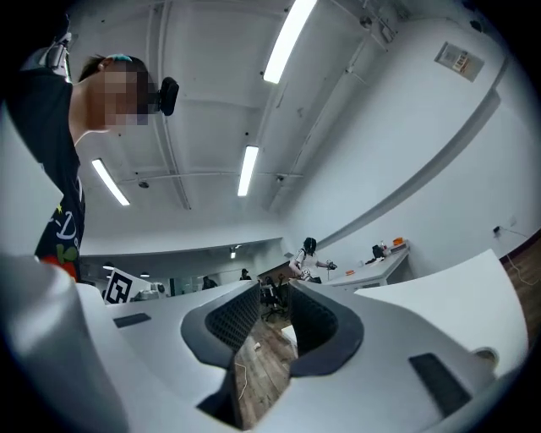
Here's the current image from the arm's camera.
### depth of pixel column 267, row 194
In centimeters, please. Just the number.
388.1

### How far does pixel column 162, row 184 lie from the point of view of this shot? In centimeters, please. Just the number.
262.0

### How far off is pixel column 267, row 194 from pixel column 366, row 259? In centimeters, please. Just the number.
303.6

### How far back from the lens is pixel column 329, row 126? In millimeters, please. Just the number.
2076

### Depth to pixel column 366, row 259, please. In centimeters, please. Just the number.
187.9

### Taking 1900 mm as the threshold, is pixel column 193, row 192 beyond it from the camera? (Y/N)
Y.

